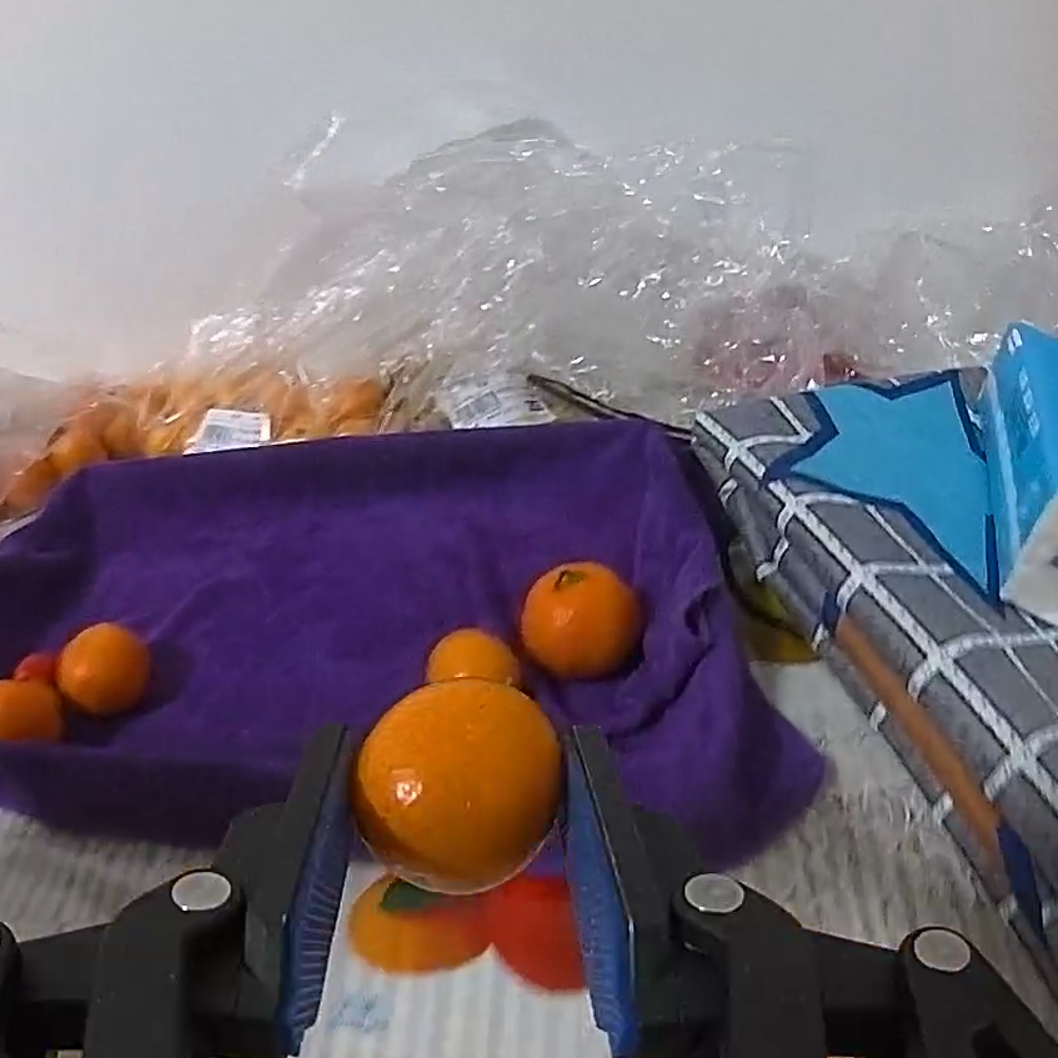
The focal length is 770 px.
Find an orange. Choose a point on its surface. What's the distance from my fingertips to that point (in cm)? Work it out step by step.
Where the fingertips would meet: pixel (463, 764), depth ≈ 12.9 cm
Orange: pixel (456, 785), depth ≈ 10.1 cm
Forward = object depth - fingertip depth = 10.1 - 12.9 = -2.8 cm
Right of the fingertips ≈ -0.1 cm
Down from the fingertips ≈ -0.5 cm
Total distance = sqrt(forward^2 + right^2 + down^2) = sqrt((-2.8)^2 + (-0.1)^2 + (-0.5)^2) = 2.8 cm
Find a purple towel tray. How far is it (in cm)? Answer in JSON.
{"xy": [319, 529], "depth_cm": 38.8}
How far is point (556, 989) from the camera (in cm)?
19.2
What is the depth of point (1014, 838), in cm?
16.8
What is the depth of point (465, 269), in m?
0.44
